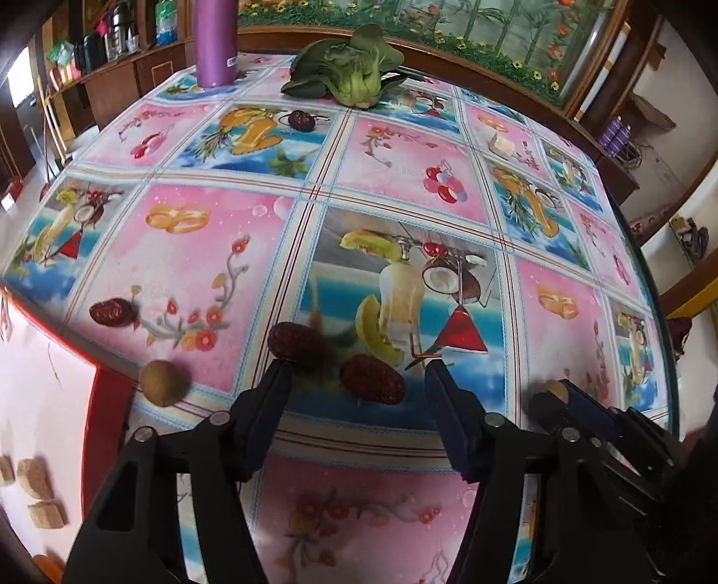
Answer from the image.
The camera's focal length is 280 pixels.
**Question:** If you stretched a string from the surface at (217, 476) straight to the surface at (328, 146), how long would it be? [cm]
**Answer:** 23.4 centimeters

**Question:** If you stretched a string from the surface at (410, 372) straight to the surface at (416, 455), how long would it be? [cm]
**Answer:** 4.3 centimeters

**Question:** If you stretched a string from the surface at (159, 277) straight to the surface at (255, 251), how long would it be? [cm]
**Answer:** 6.2 centimeters

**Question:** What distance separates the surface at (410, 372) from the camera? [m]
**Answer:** 0.134 meters

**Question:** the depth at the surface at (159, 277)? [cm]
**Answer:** 13.2 centimeters

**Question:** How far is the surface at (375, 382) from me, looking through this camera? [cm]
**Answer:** 11.5 centimeters

